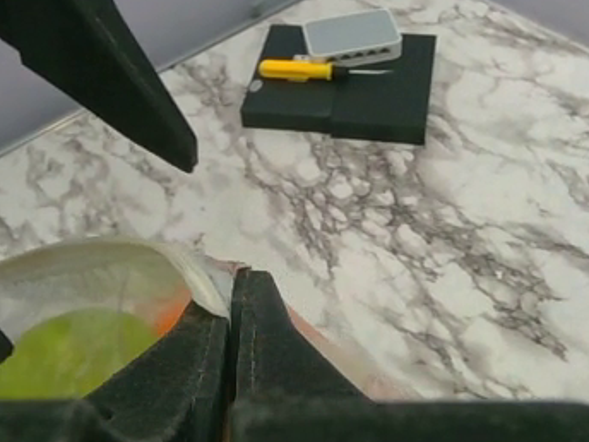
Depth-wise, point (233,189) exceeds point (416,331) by 11.9 centimetres.
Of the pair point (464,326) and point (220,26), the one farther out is point (220,26).
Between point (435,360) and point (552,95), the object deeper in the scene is point (552,95).
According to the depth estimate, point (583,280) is 58.8 centimetres from the camera.
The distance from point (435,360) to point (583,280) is 15.3 centimetres.
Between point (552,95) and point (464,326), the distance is 31.2 centimetres.
